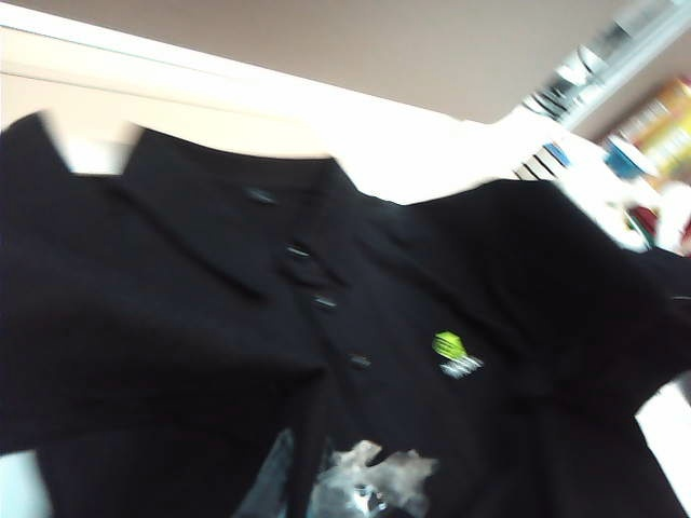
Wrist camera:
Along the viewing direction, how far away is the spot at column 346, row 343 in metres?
About 0.307 meters.

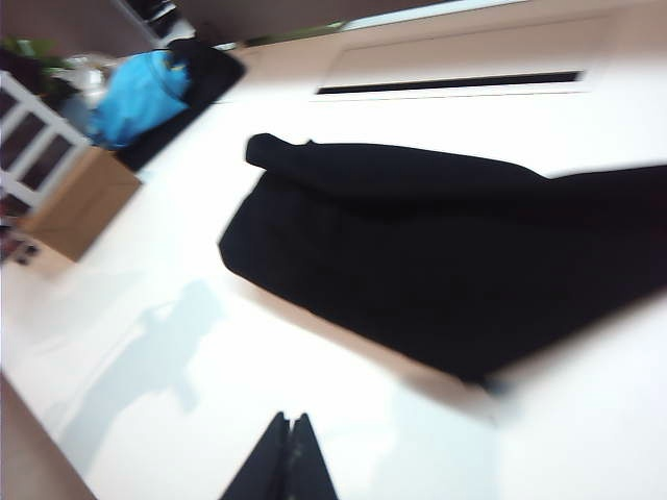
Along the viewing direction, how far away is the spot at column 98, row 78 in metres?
About 1.026 meters.

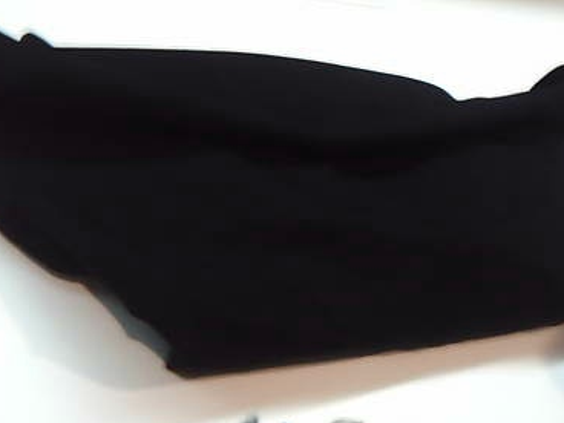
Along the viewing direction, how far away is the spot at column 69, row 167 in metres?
About 0.348 meters.

